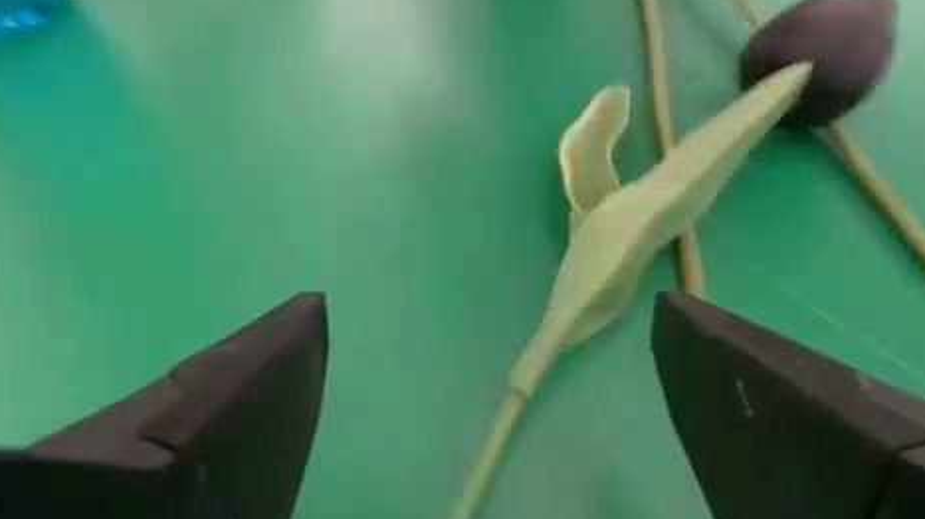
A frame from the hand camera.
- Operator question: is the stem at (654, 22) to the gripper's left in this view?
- no
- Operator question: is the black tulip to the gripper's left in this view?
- no
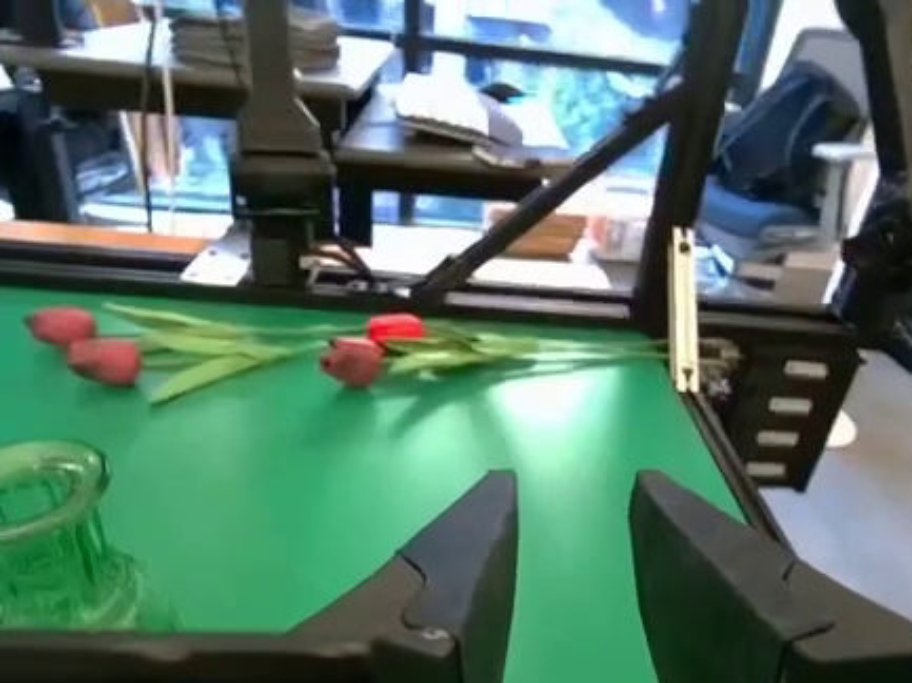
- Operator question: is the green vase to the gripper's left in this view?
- yes
